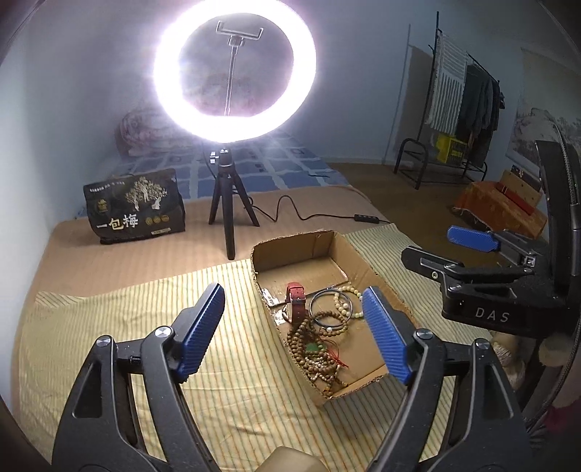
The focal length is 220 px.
Question: Which would the camera see as farther away: the spot at (379, 178) or the spot at (337, 52)?
Answer: the spot at (379, 178)

Question: If I'm looking through this camera, how far away is the spot at (145, 77)?
Answer: 74.7 cm

Question: Check if the spot at (185, 110) is closer to camera than the spot at (396, 232).
Answer: yes

Question: In this image, which is closer: the spot at (248, 96) or the spot at (228, 358)?
Answer: the spot at (228, 358)

Question: what is distance between the spot at (337, 52) and the spot at (379, 178)
Answer: 111.1 cm

Question: Measure how far the spot at (145, 77) and the spot at (248, 96) are from each other.
Answer: 97.4 cm

Question: need distance the spot at (185, 110) to the spot at (228, 358)
Answer: 38.2 cm

